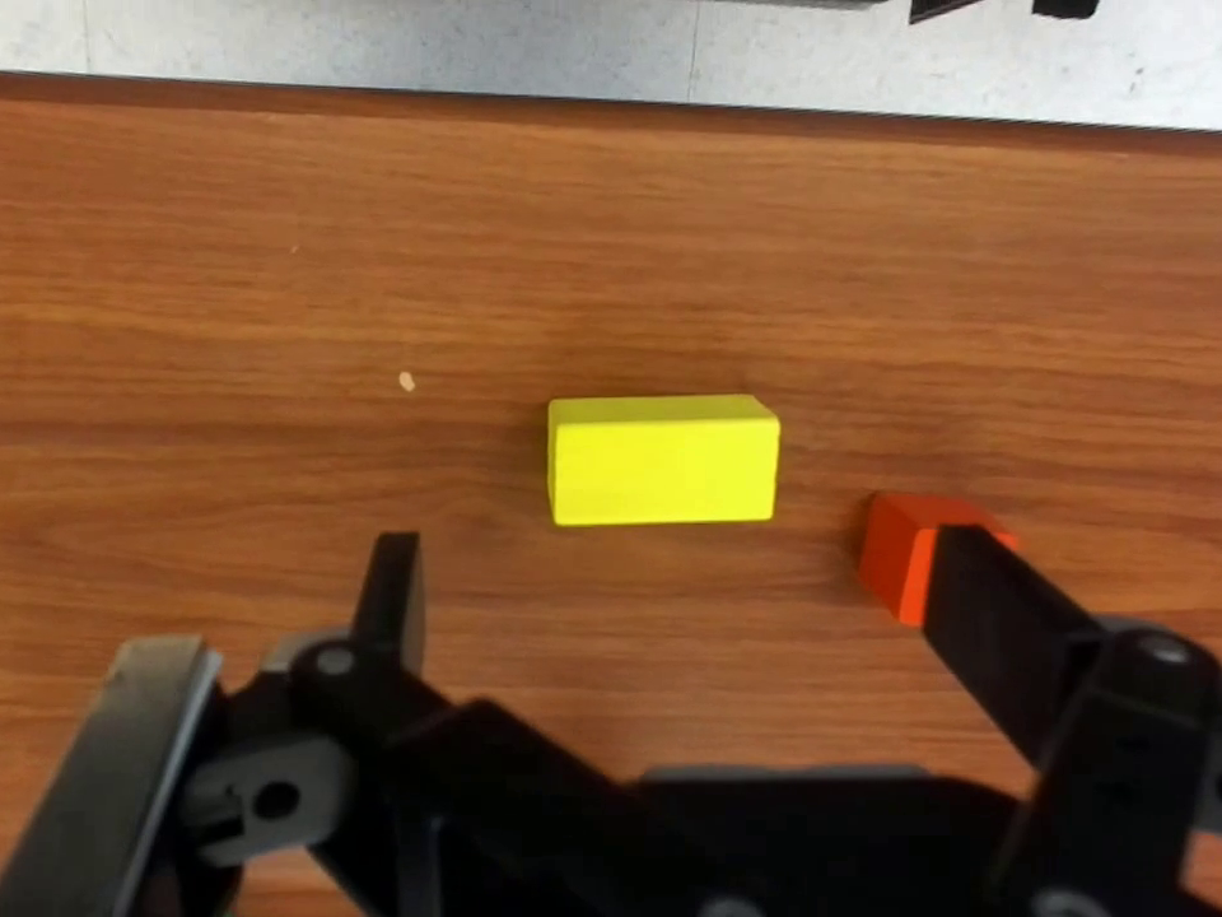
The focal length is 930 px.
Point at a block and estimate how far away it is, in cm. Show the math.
Location: (662, 466)
Endpoints: (547, 463), (779, 457)
Apparent size = √((779 − 547)² + (463 − 457)²) = 232 px
True size ≈ 6.2 cm
Distance = focal length × true size ÷ apparent size = 930 × 6.2 ÷ 232 = 24.9 cm
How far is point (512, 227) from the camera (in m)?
0.260
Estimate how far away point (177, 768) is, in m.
0.096
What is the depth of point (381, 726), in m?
0.098
